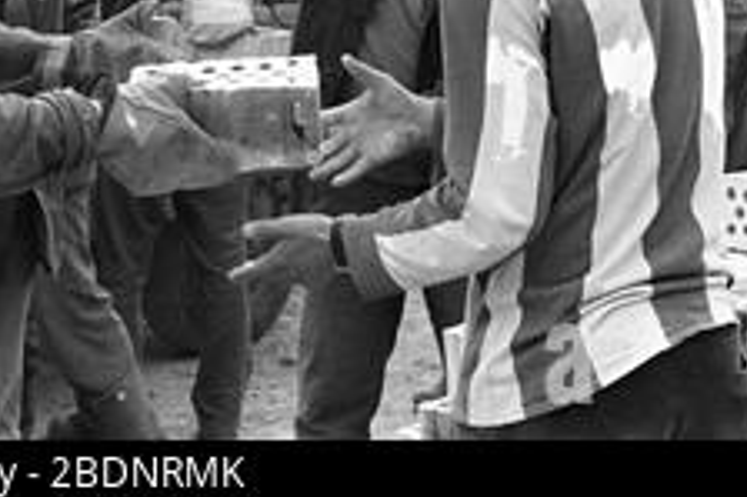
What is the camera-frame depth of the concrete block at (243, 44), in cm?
486.7
